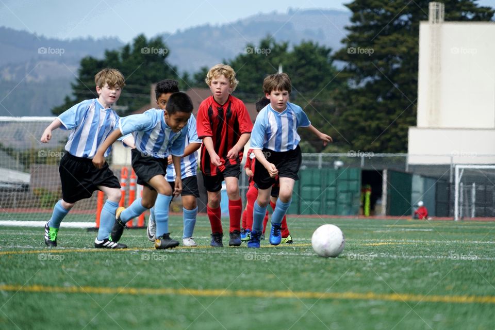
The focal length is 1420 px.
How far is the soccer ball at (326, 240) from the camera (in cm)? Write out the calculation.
Edge pixels: (311, 240), (344, 240)
Real size ≈ 27.8 cm
Apparent size = 344 - 311 = 33 px
Depth = focal length × real size / apparent size = 1420 × 27.8 / 33 = 1196.2 cm
